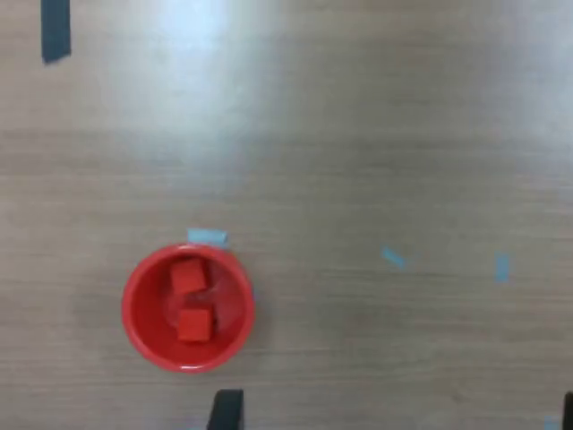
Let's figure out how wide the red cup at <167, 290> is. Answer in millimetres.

Roughly 94 millimetres

